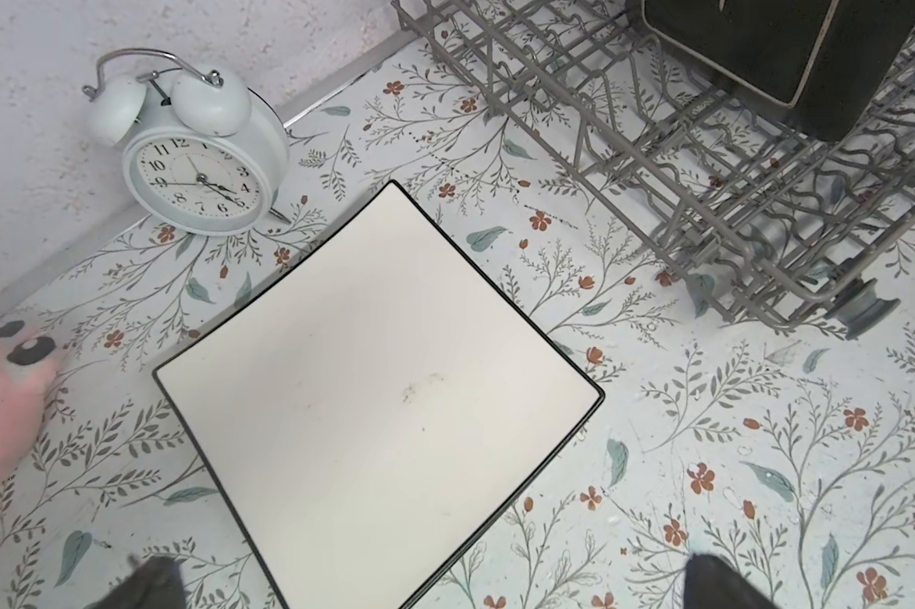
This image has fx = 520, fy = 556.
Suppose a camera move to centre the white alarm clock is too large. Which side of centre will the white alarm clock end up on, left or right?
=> right
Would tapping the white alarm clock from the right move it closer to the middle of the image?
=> no
